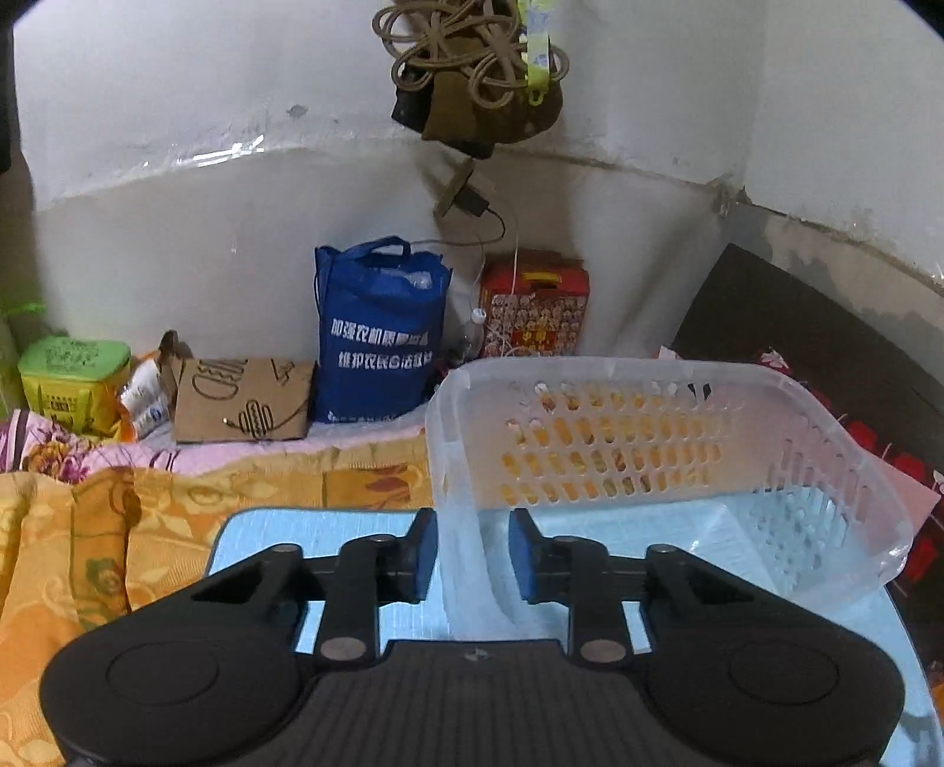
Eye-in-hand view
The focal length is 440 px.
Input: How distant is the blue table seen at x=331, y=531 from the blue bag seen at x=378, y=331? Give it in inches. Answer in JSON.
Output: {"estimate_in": 21.5}
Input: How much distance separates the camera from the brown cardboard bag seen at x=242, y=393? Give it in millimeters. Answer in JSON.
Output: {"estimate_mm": 822}
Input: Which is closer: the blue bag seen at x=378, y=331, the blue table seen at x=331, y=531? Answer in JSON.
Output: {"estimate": "blue table"}
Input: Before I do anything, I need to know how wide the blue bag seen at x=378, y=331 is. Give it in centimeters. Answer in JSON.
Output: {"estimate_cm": 24.3}
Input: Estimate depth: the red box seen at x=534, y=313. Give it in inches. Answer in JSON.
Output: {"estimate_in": 38.7}
